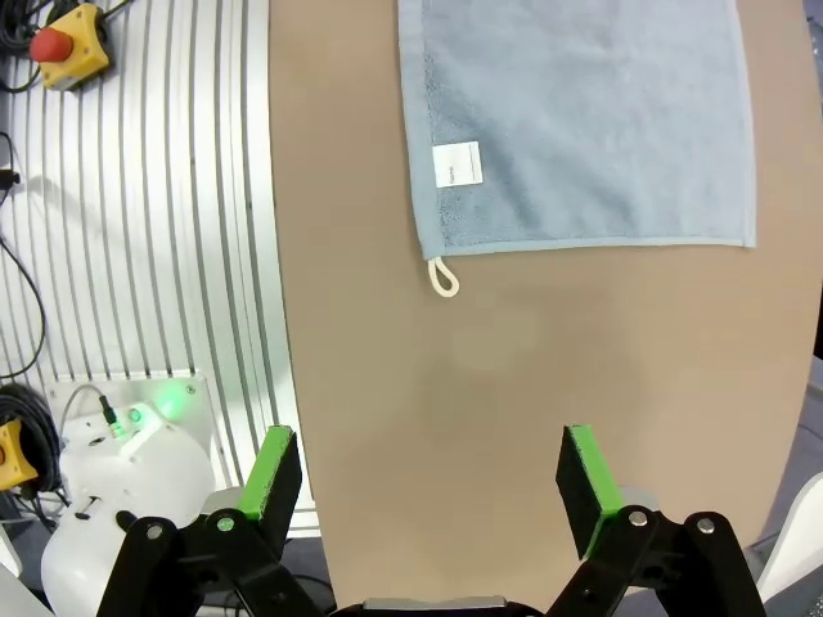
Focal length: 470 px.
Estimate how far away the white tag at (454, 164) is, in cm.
35.5
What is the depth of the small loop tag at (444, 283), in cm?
36.9
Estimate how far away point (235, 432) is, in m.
0.508
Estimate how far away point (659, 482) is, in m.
0.432
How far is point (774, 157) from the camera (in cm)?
36.1
